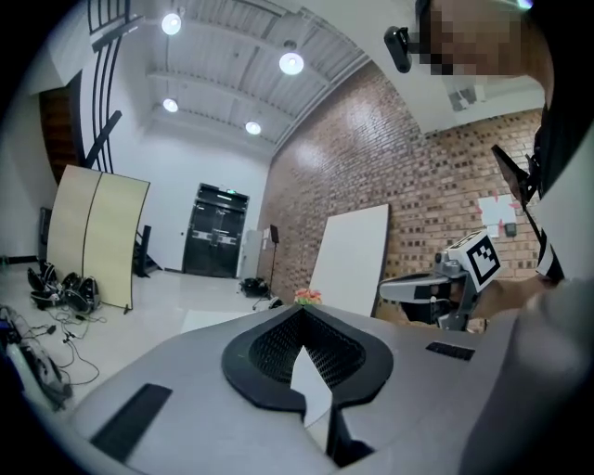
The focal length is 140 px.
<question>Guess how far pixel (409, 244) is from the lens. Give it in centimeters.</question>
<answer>109.8 cm</answer>
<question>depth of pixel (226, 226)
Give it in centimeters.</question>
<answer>484.3 cm</answer>
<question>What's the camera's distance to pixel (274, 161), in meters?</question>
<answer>5.341 m</answer>
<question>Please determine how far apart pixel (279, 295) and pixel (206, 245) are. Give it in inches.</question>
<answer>133.2 in</answer>
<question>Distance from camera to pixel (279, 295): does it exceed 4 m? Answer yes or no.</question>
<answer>no</answer>
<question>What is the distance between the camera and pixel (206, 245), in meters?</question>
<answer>4.411 m</answer>
